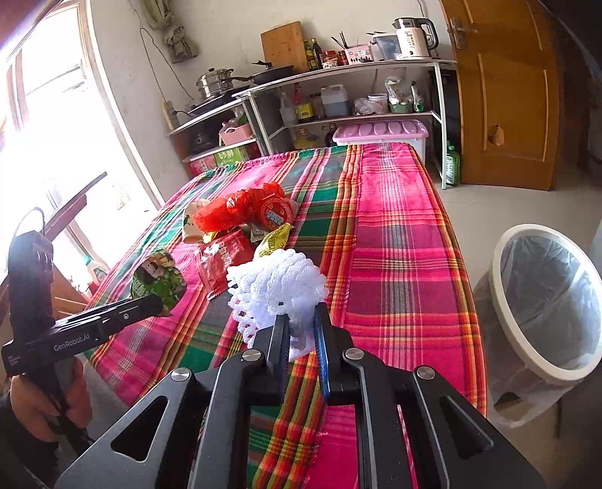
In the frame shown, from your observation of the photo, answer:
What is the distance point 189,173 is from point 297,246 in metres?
1.682

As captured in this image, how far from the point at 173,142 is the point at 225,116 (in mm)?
447

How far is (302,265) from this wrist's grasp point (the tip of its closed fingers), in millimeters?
29

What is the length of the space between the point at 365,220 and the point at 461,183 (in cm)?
126.3

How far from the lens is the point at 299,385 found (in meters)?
0.147

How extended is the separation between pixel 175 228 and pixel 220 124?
131.7 centimetres

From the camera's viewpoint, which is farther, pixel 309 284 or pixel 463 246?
pixel 463 246

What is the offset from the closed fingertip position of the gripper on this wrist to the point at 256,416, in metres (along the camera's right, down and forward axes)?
(-0.032, 0.081, 0.005)

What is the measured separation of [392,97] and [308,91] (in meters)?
0.552

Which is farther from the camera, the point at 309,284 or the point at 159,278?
the point at 159,278

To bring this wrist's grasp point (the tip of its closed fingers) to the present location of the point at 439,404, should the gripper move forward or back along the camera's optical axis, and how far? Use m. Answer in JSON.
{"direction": "back", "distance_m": 0.080}

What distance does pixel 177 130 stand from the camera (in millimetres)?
1278

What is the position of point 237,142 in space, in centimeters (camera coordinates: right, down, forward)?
(-38.4, -68.2, 128.2)

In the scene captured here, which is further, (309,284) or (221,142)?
(221,142)

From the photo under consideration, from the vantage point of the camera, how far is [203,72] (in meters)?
1.323

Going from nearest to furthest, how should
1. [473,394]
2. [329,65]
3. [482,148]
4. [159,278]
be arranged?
[473,394] → [159,278] → [482,148] → [329,65]

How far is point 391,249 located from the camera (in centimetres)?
22.0

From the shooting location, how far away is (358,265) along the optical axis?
21.6 centimetres

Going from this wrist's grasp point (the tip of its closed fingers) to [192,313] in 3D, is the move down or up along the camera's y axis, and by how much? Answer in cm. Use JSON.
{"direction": "down", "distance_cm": 3.0}

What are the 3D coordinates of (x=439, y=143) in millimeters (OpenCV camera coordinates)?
(819, -644, 1068)

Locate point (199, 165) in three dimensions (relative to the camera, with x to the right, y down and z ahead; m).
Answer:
(-0.746, -0.658, 1.534)

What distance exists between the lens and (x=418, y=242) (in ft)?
0.706

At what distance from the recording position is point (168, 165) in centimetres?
140.1

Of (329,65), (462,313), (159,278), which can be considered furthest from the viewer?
(329,65)

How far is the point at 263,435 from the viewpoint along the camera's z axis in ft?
0.397

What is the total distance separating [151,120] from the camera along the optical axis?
1.151 metres

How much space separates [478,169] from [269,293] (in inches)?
56.89
